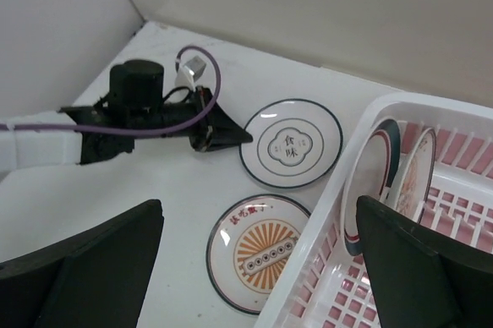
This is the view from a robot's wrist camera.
* **the pink dish rack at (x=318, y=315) left-right relation to gripper:** right
* **distance from fingertips to the white plate at (x=296, y=146) (centimeters):** 43.8
* **the round dark-edged plate at (x=373, y=173) left/right of gripper:** right
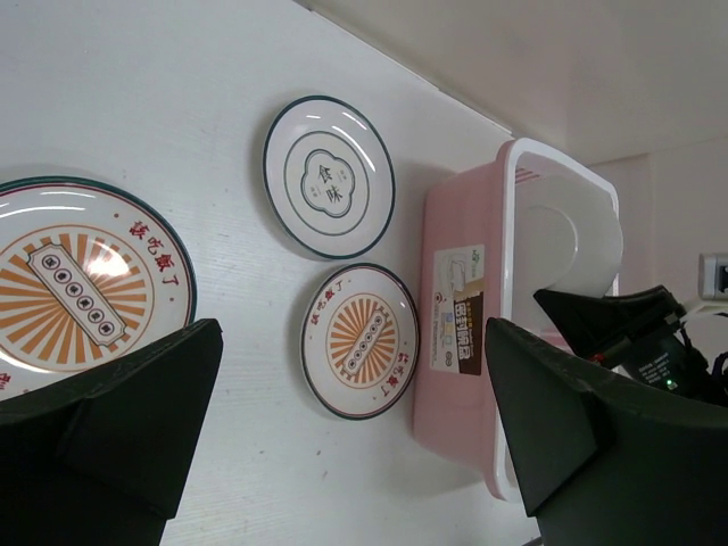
* **the pink dish rack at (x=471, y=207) left-right relation to gripper:** right
* **distance from fingertips to the white plate at (x=97, y=278) (centimeters):** 28.8
* **the printed label at (x=458, y=287) left/right of gripper:** right
